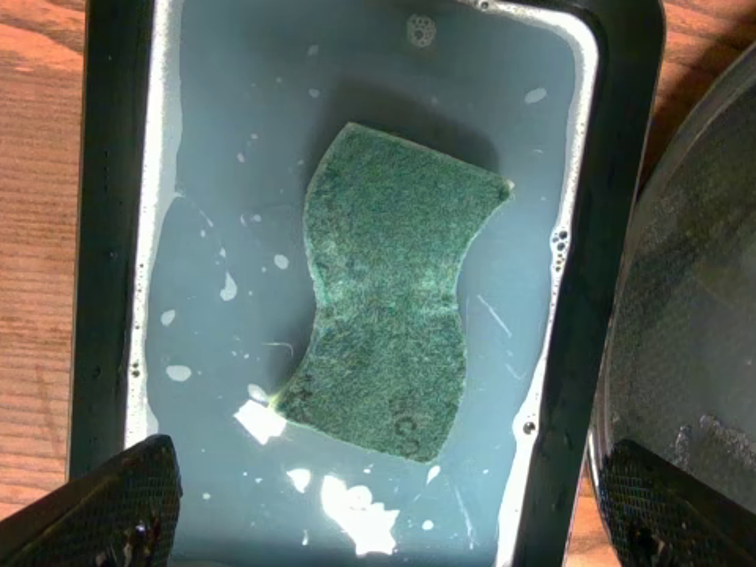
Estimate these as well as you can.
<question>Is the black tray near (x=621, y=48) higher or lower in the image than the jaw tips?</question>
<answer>Higher.</answer>
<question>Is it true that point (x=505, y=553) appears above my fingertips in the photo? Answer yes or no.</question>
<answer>No.</answer>
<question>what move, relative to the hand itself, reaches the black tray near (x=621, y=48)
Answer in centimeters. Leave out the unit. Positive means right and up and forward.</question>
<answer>[+8.9, +6.8, +14.6]</answer>
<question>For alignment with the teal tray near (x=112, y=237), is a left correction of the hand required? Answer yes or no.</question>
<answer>Yes.</answer>
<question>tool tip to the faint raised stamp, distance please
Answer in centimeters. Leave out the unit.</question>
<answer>22.7</answer>
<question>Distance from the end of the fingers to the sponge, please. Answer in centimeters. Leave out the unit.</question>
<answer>10.1</answer>
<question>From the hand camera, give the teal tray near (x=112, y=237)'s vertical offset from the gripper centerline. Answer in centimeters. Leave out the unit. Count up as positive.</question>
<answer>+0.7</answer>
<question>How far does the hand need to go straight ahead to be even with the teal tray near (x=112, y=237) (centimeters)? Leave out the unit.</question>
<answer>10.1</answer>
